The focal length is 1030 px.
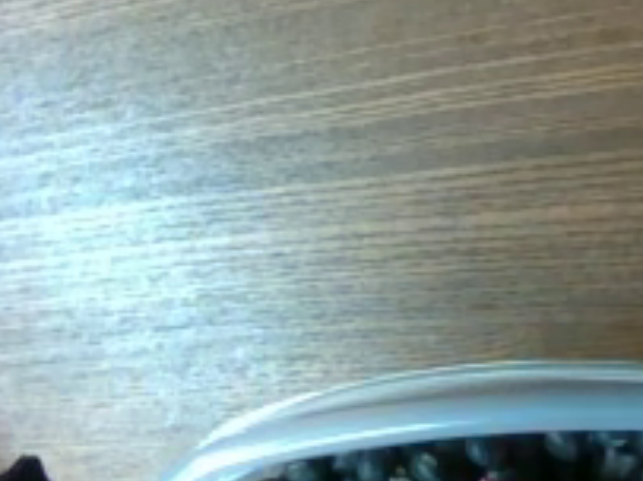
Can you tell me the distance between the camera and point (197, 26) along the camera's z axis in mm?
309

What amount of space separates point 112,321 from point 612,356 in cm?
15.0

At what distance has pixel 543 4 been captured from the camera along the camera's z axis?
0.261 meters

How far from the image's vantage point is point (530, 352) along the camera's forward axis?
267 millimetres

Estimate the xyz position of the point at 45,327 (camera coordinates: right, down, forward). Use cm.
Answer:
(-7.9, 2.5, 33.8)

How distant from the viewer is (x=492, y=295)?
271mm

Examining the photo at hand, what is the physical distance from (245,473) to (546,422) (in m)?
0.068

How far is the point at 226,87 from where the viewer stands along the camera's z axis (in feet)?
1.002

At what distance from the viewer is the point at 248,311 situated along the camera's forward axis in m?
0.305

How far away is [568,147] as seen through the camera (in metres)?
0.260

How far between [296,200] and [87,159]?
0.071 metres

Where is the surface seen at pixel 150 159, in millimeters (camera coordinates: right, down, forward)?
(-48, -24, 318)

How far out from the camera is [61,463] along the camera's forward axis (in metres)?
0.337

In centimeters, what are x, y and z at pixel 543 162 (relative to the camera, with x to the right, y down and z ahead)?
(5.8, -2.0, 26.3)

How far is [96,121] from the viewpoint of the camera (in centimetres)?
32.6
